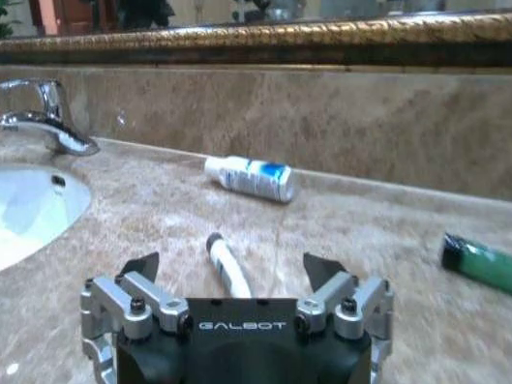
Operator: How far away does the stubby white-and-blue tube at (x=251, y=178) sit from the point where this was shot, in centimetres?
Robot: 45.2cm, roughly.
Operator: What is the true length of the stubby white-and-blue tube at (x=251, y=178), not its size in pixels, in centimetres?
Robot: 14.2cm, roughly.
Operator: From where the camera stands, is the chrome tap or the slim white tube at (x=227, y=266) closer?
Robot: The slim white tube is nearer the lens.
